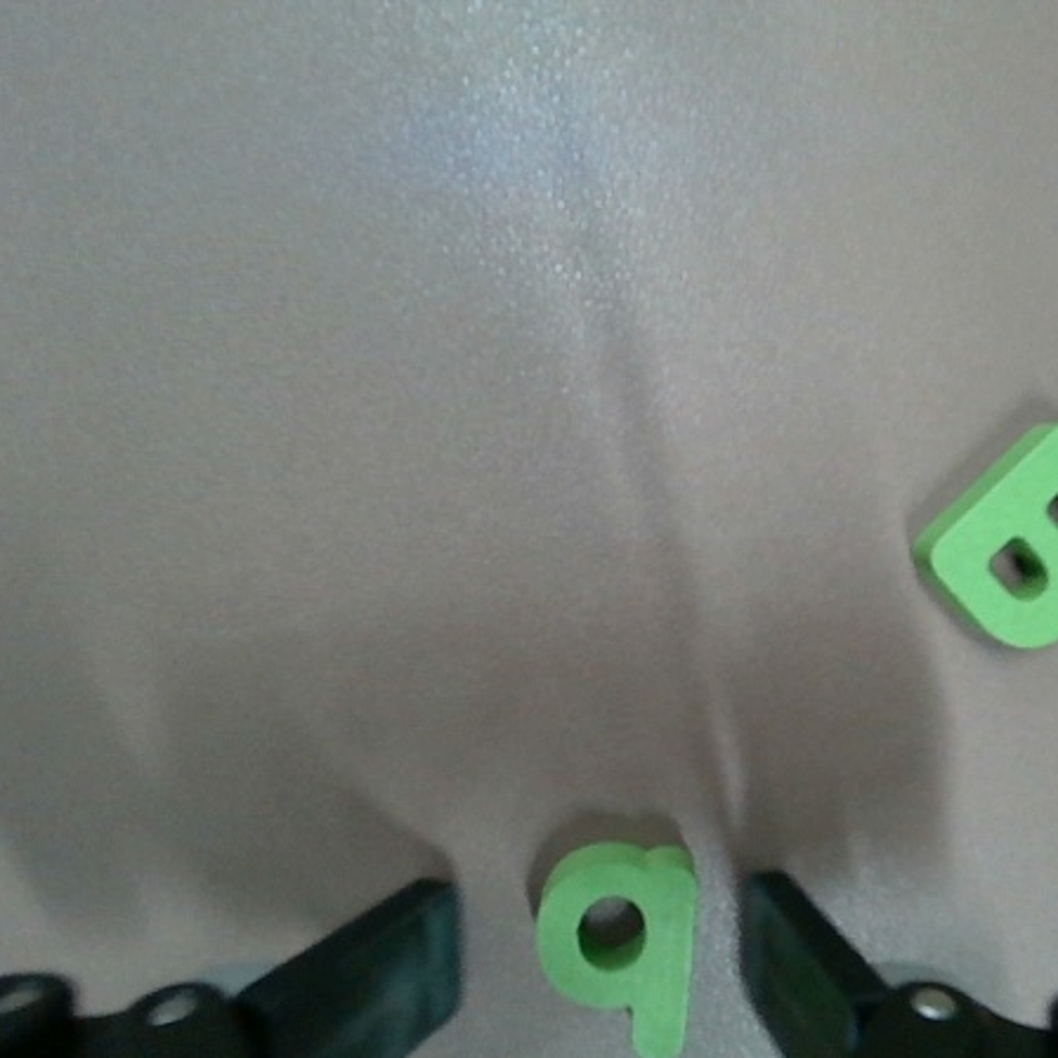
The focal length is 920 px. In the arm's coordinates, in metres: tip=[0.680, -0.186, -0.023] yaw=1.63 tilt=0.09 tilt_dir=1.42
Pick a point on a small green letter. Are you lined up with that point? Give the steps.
Small green letter: pixel (641, 974)
Spot straight below the gripper: (604, 922)
Error right in the picture ≈ 0.005 m
Error up in the picture ≈ 0.004 m
Picture right, in the arm's axes = (cos(yaw), sin(yaw)) = (cos(1.63), sin(1.63)) = (-0.059, 0.998)
Picture up, in the arm's axes = (-sin(yaw), cos(yaw)) = (-0.998, -0.059)
Move = error right · picture right + error up · picture up = 0.005 · (-0.059, 0.998) + 0.004 · (-0.998, -0.059) = (-0.004, 0.005) m
Goal = tip + move = (0.680, -0.186) + (-0.004, 0.005) = (0.676, -0.181) m
Distance to move = √((-0.004)² + 0.005²) = 0.006 m
Lined up (within 0.02 m)? 0.006 < 0.02, so yes
